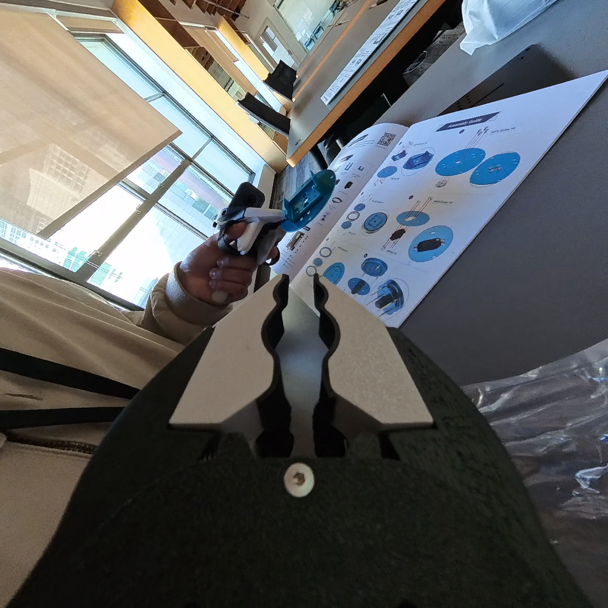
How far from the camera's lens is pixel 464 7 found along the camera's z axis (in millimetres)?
320

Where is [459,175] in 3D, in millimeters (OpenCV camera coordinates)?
(151, -124, 247)

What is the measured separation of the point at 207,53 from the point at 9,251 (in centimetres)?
481.5

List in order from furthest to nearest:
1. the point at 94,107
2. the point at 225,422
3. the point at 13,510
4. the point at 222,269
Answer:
1. the point at 94,107
2. the point at 222,269
3. the point at 13,510
4. the point at 225,422

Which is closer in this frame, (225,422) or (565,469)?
(225,422)

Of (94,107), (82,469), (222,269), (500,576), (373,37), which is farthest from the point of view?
(94,107)

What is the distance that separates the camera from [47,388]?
0.223 metres

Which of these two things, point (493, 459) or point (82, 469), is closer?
point (493, 459)

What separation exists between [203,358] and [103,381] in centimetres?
23.6

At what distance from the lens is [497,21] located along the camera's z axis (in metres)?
0.297

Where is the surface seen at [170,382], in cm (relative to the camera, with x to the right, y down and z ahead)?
(-3.9, 2.3, 7.4)

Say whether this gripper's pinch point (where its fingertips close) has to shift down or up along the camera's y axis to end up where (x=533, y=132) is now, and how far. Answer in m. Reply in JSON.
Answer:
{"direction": "up", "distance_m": 0.126}

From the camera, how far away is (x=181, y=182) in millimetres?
3028

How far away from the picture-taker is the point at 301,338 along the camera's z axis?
0.997 feet

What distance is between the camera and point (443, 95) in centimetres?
34.7

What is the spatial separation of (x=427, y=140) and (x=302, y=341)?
290mm

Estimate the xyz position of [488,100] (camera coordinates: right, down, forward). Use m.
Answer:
(0.198, -0.219, 0.274)

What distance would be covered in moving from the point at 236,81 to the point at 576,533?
612.4 centimetres

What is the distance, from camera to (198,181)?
3330mm

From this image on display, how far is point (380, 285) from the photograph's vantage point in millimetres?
253

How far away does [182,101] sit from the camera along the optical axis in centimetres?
377.6

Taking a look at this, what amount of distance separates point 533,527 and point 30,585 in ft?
0.281

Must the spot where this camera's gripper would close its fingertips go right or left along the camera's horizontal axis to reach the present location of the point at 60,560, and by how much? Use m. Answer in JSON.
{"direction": "left", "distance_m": 0.040}

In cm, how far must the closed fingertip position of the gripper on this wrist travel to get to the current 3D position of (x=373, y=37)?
116.7

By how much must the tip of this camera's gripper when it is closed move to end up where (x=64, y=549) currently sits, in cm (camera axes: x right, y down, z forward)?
(-4.1, 5.8, -10.8)

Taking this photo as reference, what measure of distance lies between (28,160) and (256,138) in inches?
127.02
